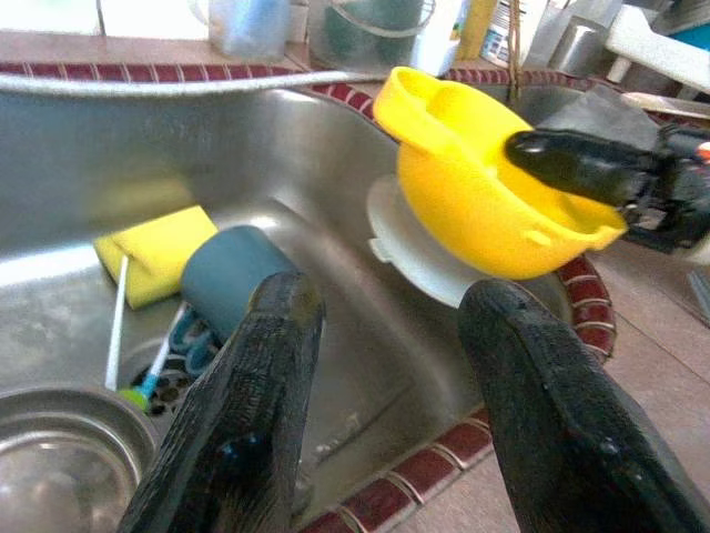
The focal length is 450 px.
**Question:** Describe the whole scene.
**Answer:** A metal sink with a dark red tiled rim holds a yellow sponge, a blue-grey cup, some thin-handled items and a round metal dish. A dark gripper at the right holds a yellow bowl over the sink's edge, with a white round item behind it, while two more dark gripper fingers reach in from the bottom. Various containers stand on the tiled counter at the back.

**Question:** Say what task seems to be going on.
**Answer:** A robot seems to be moving dishes into or out of a kitchen sink.

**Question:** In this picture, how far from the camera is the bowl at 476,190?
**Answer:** 19.4 cm

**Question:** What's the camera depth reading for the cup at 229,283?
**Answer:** 31.8 cm

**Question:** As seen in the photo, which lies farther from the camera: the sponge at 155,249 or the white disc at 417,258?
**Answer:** the sponge

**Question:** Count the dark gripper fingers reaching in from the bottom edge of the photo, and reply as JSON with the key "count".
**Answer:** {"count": 2}

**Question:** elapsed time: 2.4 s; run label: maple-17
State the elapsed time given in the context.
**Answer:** The elapsed time is 2.4 s.

